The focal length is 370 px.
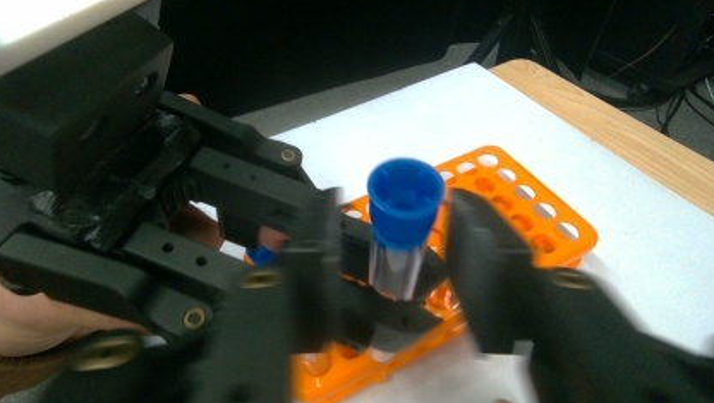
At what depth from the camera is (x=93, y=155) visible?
11.4 cm

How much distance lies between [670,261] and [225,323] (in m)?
0.371

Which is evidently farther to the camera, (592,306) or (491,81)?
(491,81)

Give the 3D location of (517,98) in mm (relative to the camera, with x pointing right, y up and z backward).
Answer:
(201, 129, -465)

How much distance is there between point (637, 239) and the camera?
32.1 centimetres

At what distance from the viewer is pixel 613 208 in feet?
1.130

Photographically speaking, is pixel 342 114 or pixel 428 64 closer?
pixel 342 114

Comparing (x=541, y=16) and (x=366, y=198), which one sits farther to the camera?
(x=541, y=16)

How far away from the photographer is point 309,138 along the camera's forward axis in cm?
44.4

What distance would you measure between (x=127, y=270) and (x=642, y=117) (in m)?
1.736

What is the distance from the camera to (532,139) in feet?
1.357

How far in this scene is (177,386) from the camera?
0.063m

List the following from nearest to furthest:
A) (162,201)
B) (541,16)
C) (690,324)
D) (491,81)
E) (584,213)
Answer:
(162,201) < (690,324) < (584,213) < (491,81) < (541,16)

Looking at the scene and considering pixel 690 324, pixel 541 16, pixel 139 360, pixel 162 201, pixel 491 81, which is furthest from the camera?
pixel 541 16

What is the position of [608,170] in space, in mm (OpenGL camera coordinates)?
(254, 31, -375)

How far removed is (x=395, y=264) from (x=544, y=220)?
21.9cm

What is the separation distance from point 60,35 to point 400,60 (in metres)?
1.393

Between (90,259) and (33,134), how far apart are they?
0.036 metres

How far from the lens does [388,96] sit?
48.7cm

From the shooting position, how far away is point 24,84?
93 millimetres

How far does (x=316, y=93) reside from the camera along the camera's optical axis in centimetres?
136.4

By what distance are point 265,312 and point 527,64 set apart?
1.963 feet

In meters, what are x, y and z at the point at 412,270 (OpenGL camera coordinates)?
(0.017, -0.021, -0.112)
